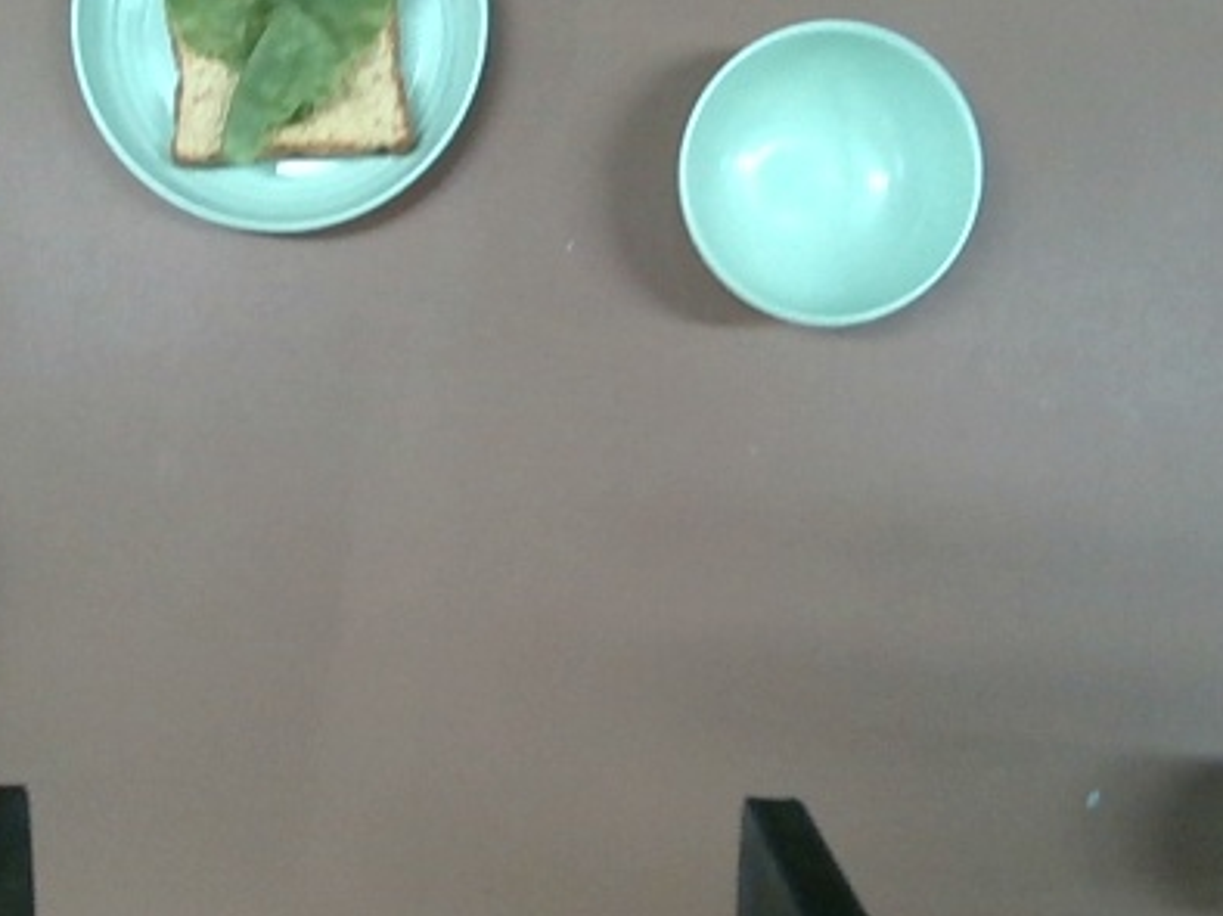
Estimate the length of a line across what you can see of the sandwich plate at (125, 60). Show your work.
Physical size ≈ 19.8 cm
Opposite edges: (72, 20), (485, 20)
Size in pixels = 485 − 72 = 413 px
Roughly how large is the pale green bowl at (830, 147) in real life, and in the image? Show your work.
Physical size ≈ 13.6 cm
Opposite edges: (831, 23), (831, 324)
Size in pixels = 324 − 23 = 301 px
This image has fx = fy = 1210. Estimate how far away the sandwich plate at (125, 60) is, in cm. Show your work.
Distance = focal length × physical size / size in pixels = 1210 × 19.8 / 413 = 58.0 cm
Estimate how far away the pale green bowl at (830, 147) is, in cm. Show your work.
Distance = focal length × physical size / size in pixels = 1210 × 13.6 / 301 = 54.7 cm
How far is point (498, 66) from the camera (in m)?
0.59
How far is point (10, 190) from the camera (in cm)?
60.1
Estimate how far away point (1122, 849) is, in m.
0.60
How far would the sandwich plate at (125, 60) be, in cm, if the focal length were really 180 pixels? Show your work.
Distance = focal length × physical size / size in pixels = 180 × 19.8 / 413 = 8.6 cm
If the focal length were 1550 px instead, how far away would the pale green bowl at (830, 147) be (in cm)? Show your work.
Distance = focal length × physical size / size in pixels = 1550 × 13.6 / 301 = 70.0 cm
